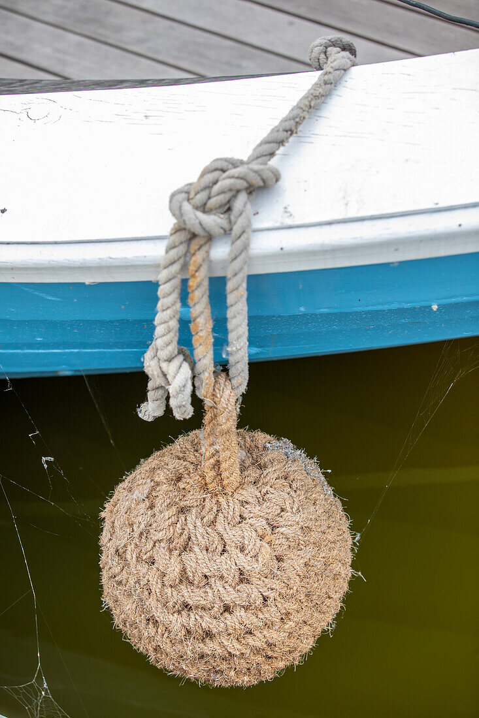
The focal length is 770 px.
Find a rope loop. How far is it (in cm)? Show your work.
Pixel: (195, 237)
Edge pixels: (210, 481), (318, 40)
Apparent span = √((318 - 210)² + (481 - 40)²) = 454 px
Physical span ≈ 35.4 cm
Depth = focal length × physical span / apparent span = 770 × 35.4 / 454 = 60.0 cm
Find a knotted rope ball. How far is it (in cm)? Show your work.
Pixel: (221, 489)
Edge pixels: (216, 681), (317, 42)
Apparent span = √((317 - 216)² + (681 - 42)²) = 647 px
Physical span ≈ 53.9 cm
Depth = focal length × physical span / apparent span = 770 × 53.9 / 647 = 64.1 cm
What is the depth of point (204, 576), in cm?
63.3
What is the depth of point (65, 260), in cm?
65.5
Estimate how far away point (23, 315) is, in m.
0.74
